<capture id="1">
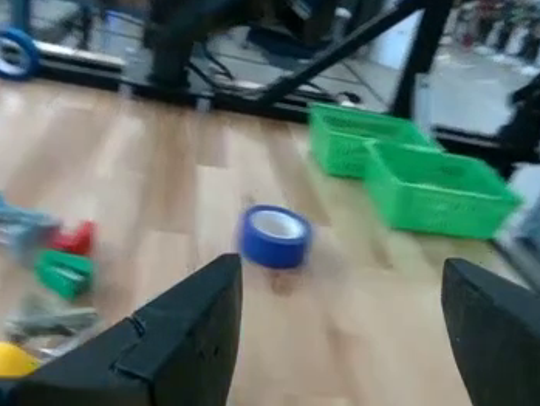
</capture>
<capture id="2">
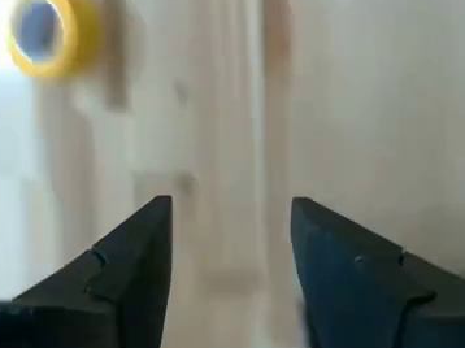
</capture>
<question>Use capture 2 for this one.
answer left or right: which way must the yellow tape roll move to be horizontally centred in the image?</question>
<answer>right</answer>
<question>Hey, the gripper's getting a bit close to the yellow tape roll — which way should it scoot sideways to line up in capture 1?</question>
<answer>left</answer>
